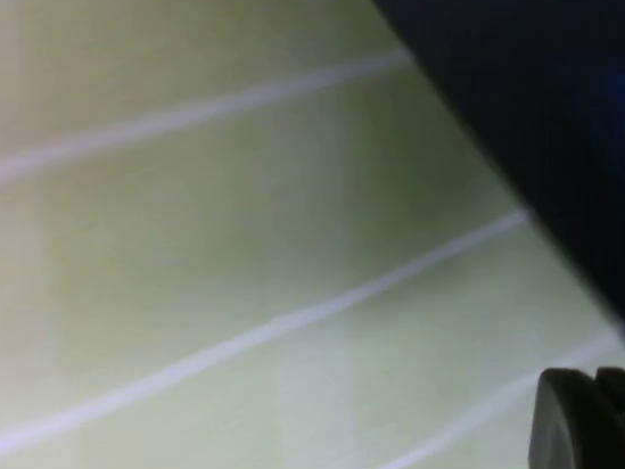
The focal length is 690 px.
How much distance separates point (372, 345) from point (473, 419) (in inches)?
1.75

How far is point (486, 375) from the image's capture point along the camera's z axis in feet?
0.669

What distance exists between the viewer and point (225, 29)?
0.513ft

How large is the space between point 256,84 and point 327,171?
0.094 ft

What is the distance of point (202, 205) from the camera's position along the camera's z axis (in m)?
0.154

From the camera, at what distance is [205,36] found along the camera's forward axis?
0.154 m

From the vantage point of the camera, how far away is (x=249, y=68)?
159 millimetres

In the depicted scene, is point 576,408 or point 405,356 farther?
point 405,356

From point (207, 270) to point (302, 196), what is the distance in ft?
0.101

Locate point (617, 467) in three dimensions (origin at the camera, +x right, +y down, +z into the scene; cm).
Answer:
(3.6, 2.7, 8.0)

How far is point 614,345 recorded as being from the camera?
0.234 meters

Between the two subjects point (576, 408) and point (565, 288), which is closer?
point (576, 408)

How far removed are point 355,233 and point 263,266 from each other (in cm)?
2.9

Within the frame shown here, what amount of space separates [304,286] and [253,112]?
45 millimetres

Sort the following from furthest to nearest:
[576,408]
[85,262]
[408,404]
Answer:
[408,404], [85,262], [576,408]

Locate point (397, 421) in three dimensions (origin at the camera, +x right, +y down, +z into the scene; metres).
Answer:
(0.023, 0.051, 0.187)

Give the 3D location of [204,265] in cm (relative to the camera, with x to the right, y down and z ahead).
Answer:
(-2.4, 0.7, 15.5)

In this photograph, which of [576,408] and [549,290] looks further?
[549,290]

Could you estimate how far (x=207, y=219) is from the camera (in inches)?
6.09

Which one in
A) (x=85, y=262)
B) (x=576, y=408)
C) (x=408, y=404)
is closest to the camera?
(x=576, y=408)

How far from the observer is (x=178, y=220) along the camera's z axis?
5.99 inches

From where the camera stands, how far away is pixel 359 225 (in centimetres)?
18.0

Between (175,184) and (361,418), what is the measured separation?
0.259 ft
